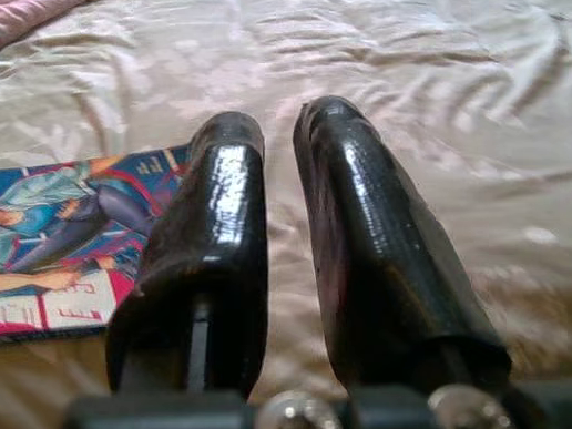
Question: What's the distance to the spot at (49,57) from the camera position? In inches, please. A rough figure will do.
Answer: 19

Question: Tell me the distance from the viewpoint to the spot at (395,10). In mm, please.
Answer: 601

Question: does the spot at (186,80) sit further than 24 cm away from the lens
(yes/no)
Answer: Yes.

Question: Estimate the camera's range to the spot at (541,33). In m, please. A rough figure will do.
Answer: 0.56

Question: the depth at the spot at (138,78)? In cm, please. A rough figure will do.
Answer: 47

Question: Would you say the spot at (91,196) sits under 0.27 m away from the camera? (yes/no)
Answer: No.

